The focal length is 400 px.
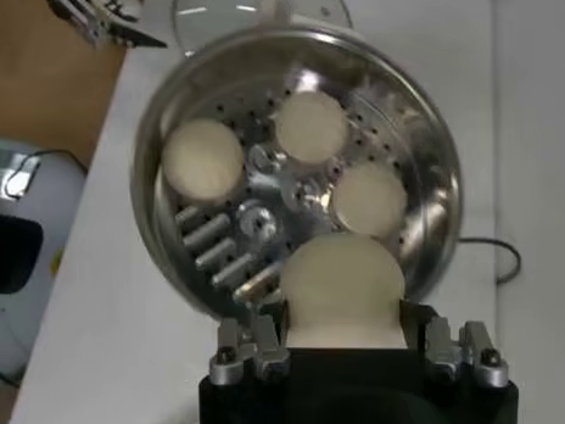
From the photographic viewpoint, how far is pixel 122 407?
1.544ft

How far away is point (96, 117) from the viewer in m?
1.281

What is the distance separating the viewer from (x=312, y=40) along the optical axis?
15.34 inches

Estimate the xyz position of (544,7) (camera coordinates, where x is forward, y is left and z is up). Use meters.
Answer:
(0.574, -0.405, 0.316)

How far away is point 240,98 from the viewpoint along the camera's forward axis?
0.435m

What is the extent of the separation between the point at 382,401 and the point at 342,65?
35.9 centimetres

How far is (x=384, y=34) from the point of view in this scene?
66.2 cm

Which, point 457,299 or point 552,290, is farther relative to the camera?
point 457,299

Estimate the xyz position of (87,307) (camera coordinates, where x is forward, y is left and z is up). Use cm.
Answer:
(49.7, 22.9, -11.3)

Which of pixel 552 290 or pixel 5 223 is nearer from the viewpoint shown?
pixel 552 290

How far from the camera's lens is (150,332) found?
1.627ft

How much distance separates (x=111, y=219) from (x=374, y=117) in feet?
1.150

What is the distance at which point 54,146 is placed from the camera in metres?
1.250

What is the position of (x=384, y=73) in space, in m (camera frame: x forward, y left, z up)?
(0.394, -0.103, 0.139)

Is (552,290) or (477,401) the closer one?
(477,401)

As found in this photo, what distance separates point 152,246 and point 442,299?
1.325 feet

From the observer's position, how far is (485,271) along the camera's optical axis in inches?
21.99

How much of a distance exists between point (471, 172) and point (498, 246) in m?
0.125

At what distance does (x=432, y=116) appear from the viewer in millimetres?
375

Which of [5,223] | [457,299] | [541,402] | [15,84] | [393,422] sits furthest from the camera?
[15,84]

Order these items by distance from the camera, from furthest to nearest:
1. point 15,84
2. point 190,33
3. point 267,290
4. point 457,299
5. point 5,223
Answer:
point 15,84, point 5,223, point 190,33, point 457,299, point 267,290

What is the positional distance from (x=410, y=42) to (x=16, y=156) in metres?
0.987

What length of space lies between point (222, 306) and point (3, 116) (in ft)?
4.132
